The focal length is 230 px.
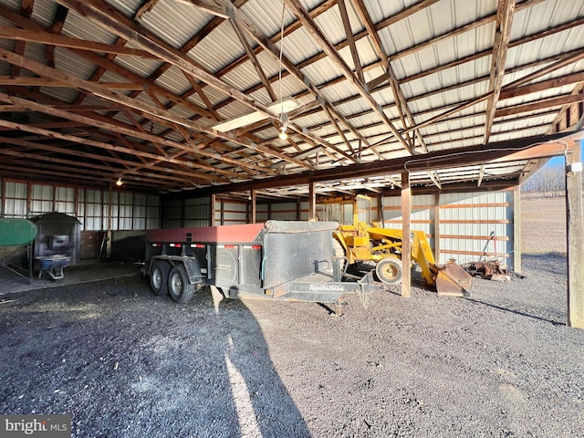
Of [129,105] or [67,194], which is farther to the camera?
[67,194]

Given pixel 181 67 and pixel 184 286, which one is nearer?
pixel 181 67

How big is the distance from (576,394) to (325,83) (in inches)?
205

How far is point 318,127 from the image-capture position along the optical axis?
5.84m

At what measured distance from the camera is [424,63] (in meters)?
3.56

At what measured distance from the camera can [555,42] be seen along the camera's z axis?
3043mm

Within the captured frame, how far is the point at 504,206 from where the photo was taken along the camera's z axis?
9.64m

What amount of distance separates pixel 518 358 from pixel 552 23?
4.28 metres

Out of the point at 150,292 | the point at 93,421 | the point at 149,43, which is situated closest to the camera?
the point at 93,421

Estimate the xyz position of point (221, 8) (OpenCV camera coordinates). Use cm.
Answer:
(-72, -215, 238)

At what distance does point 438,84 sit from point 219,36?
360 cm

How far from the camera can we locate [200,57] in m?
3.53

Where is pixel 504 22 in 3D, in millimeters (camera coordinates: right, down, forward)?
(2048, -1899, 2256)

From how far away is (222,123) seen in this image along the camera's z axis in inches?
128

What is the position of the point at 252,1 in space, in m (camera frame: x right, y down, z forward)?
(-0.45, -2.49, 2.67)

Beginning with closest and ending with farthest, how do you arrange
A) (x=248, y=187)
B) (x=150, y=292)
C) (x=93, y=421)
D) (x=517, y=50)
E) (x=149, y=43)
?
(x=93, y=421) < (x=149, y=43) < (x=517, y=50) < (x=150, y=292) < (x=248, y=187)

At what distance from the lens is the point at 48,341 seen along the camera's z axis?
11.6 feet

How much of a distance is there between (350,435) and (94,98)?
6.99 m

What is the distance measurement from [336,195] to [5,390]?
13.9 meters

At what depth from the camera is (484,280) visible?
772 centimetres

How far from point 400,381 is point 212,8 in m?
4.44

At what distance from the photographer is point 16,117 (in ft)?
20.3

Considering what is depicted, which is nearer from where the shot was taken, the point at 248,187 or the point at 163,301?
the point at 163,301
